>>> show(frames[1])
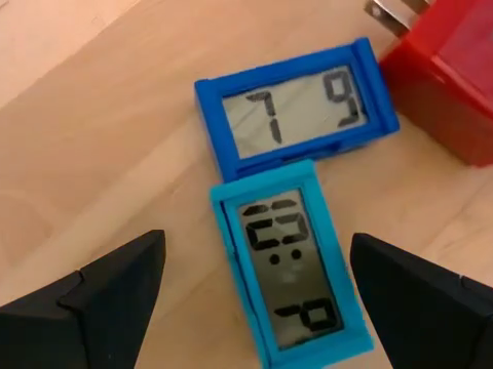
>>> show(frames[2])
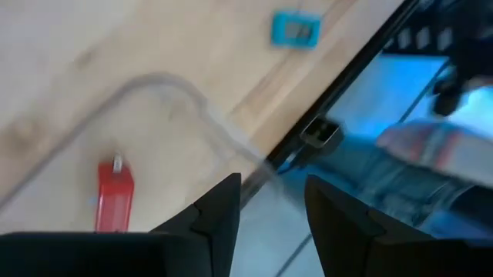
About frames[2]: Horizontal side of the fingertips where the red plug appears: left
